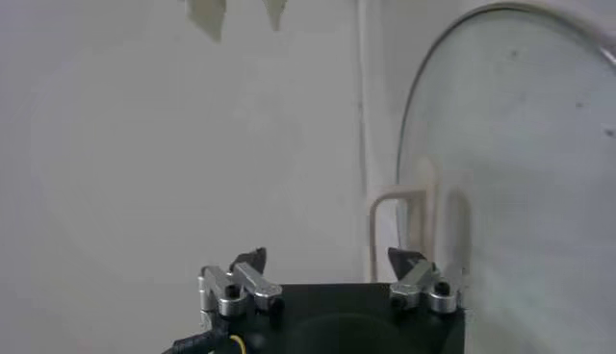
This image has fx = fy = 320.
what depth is point (99, 164) at
(in cm) No need to be exact. Answer: approximately 57 centimeters
Using depth, how far is point (449, 214) from point (222, 248), in cm? No need to be exact. Answer: approximately 45 centimeters
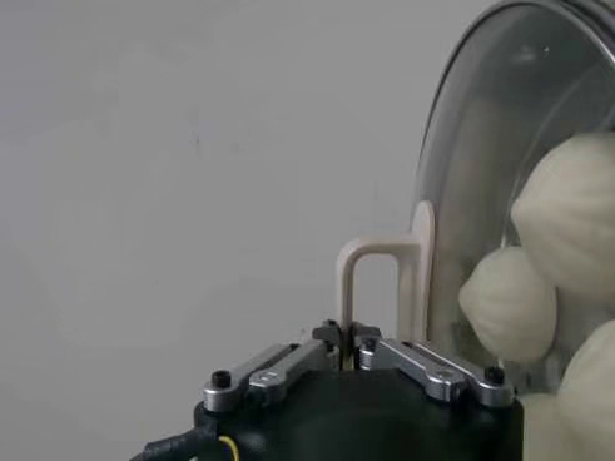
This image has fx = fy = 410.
what depth is point (312, 159) at
(in cm) No need to be exact. Answer: approximately 50 centimeters
Using depth, how far is point (312, 159) from point (383, 444), in cm? No need to be exact. Answer: approximately 41 centimeters
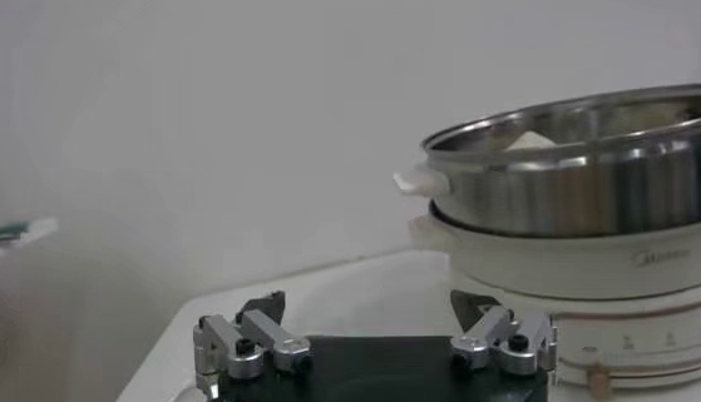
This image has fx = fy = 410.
what depth is point (124, 77) at
(in cm) No need to be exact. Answer: approximately 65 centimeters
Using depth, how far is point (82, 103) from point (567, 197), in cm? No need to be exact. Answer: approximately 70 centimeters
